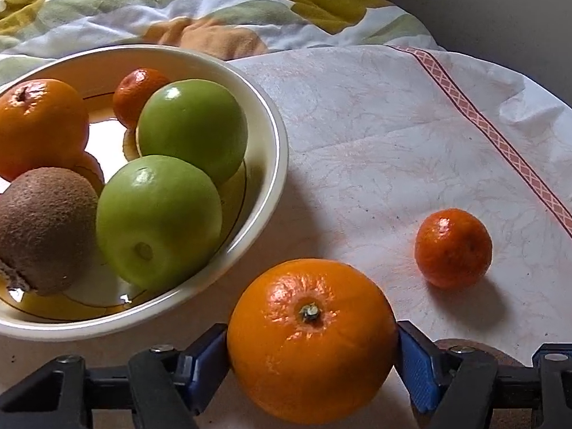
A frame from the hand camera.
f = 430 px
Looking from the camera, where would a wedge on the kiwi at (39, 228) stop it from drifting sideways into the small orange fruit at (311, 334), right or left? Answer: right
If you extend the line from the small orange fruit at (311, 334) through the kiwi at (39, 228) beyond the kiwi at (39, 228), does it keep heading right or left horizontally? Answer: left
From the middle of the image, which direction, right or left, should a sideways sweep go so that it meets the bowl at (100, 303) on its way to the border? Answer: left
